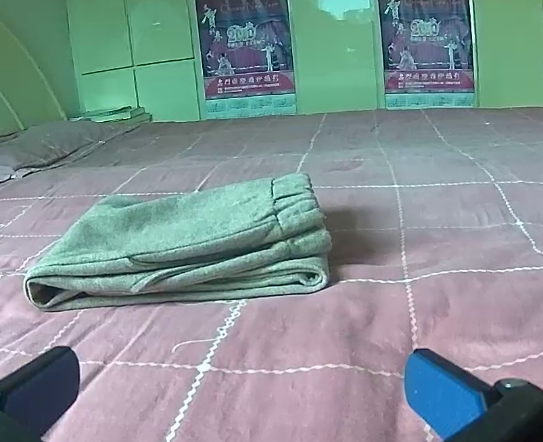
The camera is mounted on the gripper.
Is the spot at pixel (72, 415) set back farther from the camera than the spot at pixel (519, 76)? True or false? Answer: false
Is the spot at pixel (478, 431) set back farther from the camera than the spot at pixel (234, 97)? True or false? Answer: false
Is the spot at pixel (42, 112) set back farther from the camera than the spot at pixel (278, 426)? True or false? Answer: true
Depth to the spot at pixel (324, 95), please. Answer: 2.10 meters
